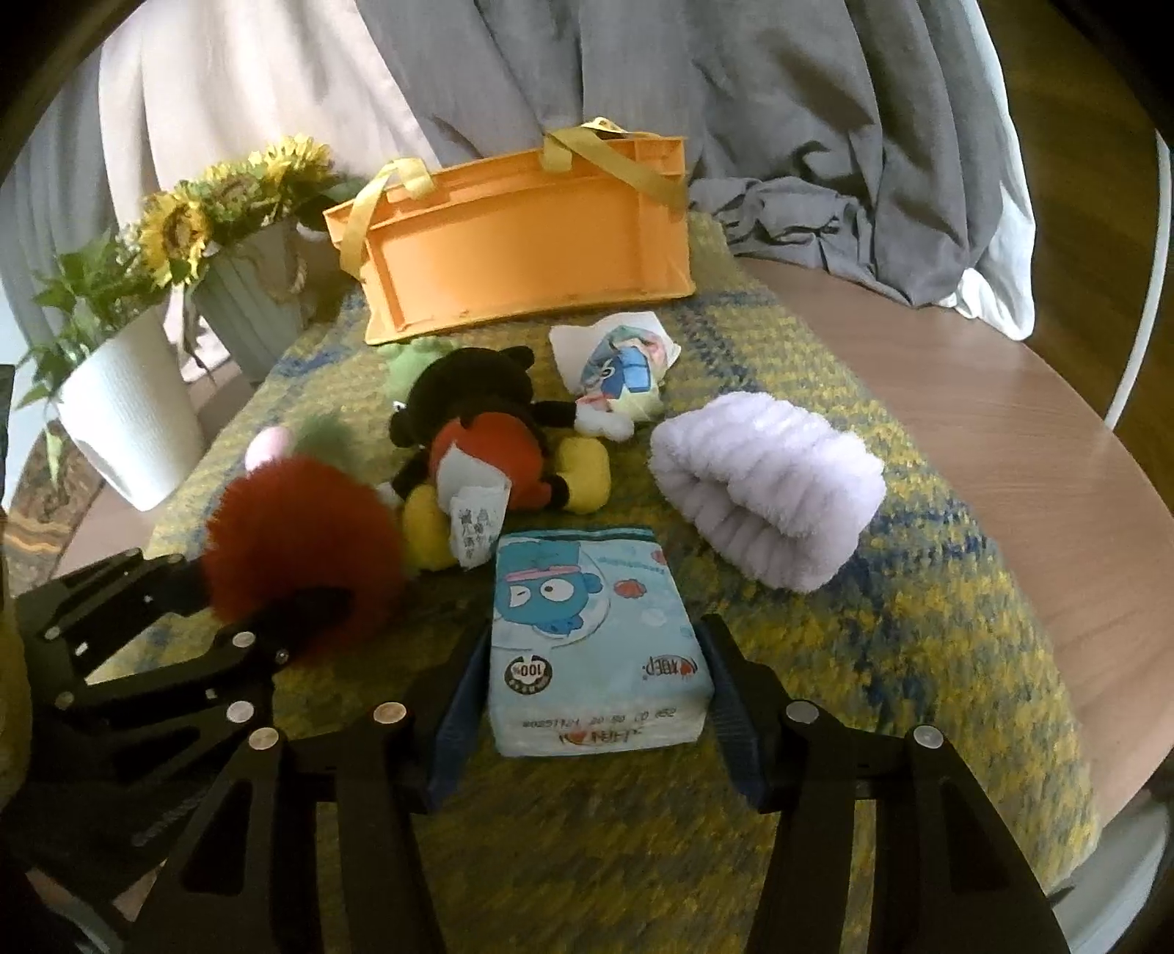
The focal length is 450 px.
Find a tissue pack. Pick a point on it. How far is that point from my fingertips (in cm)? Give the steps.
Where the fingertips would meet: at (597, 630), depth ≈ 12.9 cm
Tissue pack: at (596, 664), depth ≈ 9.5 cm
Ahead = object depth − fingertip depth = 9.5 − 12.9 = -3.4 cm
Right of the fingertips ≈ 0.0 cm
Down from the fingertips ≈ -0.2 cm
Straight-line distance = √(ahead² + right² + down²) = √((-3.4)² + 0.0² + (-0.2)²) = 3.4 cm
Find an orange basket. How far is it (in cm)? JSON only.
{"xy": [507, 236], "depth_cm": 29.6}
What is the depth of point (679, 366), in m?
0.266
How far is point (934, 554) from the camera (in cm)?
14.7
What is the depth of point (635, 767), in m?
0.115
